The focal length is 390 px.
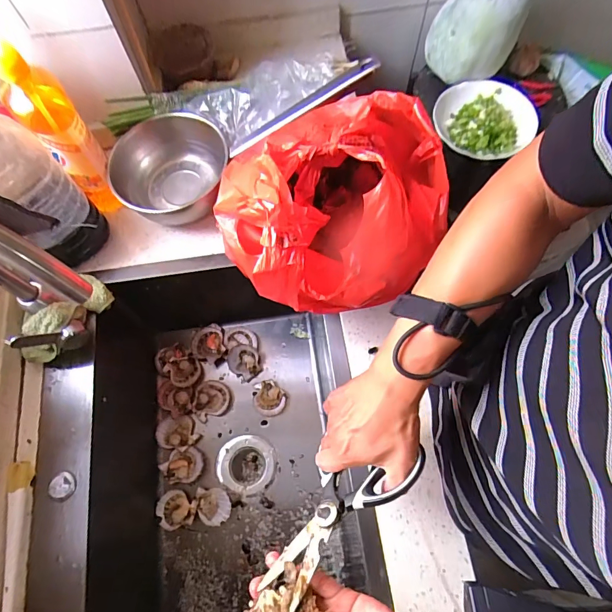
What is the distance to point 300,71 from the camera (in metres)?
0.659

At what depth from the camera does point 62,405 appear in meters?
0.551

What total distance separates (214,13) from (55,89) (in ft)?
1.705

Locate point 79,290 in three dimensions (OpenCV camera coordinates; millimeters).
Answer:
(-191, -12, 325)

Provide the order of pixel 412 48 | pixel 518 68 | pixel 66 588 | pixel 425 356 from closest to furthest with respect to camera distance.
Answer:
1. pixel 425 356
2. pixel 66 588
3. pixel 518 68
4. pixel 412 48

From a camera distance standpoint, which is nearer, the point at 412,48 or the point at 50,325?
the point at 50,325

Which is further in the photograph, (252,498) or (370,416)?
(252,498)

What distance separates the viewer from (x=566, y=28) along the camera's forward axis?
2.772ft

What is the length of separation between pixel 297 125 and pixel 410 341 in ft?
1.103

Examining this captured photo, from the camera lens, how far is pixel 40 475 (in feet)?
1.653

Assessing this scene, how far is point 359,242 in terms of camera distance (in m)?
0.393

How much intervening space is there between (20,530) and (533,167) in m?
0.697

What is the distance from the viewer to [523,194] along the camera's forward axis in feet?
1.056

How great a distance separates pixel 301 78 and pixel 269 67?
0.061 meters

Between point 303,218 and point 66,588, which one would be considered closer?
point 303,218

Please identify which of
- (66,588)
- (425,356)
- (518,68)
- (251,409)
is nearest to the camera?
(425,356)

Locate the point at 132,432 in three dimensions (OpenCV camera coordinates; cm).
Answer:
(-31.9, 23.4, 68.6)

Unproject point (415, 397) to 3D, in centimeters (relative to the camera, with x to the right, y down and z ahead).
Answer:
(9.8, 8.3, 34.2)

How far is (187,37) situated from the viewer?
705 millimetres

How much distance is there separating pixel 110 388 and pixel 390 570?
1.871 feet

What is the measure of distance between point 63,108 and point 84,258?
21.1cm

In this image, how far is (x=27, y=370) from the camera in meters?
0.548

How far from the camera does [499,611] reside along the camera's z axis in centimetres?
29.2
